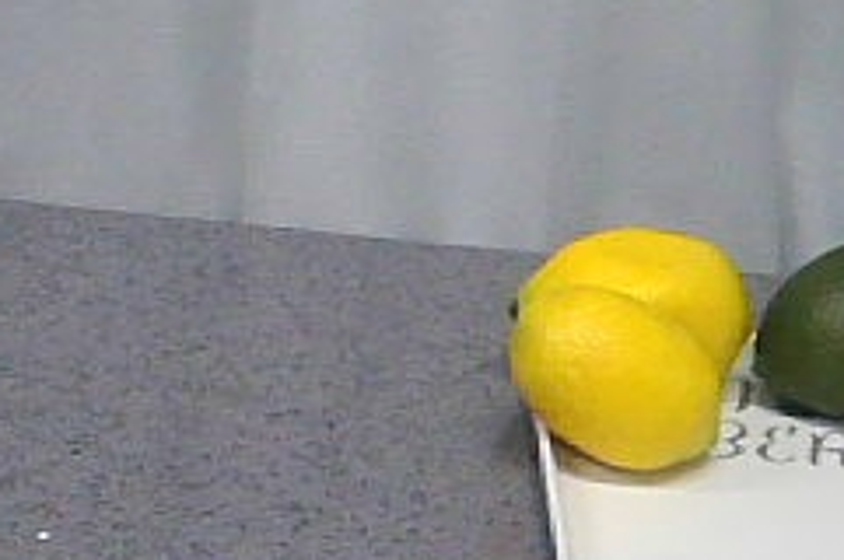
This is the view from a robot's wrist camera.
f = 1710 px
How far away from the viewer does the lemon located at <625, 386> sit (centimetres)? 57.2
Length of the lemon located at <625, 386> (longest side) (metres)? 0.076
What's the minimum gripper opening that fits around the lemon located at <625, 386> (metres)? 0.054
